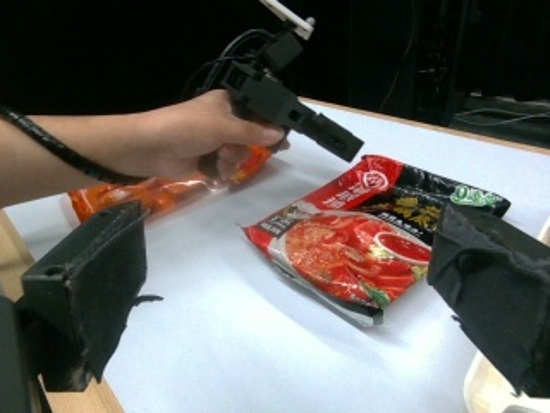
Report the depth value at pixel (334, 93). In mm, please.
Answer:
About 1680 millimeters
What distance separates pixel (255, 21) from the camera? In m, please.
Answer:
About 1.543 meters
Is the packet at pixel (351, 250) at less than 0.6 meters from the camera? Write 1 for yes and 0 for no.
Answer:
1
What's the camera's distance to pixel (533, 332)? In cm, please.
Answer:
About 7.0 centimeters
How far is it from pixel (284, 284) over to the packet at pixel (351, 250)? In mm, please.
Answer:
About 68 millimeters
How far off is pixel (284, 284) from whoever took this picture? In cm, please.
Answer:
About 32.8 centimeters
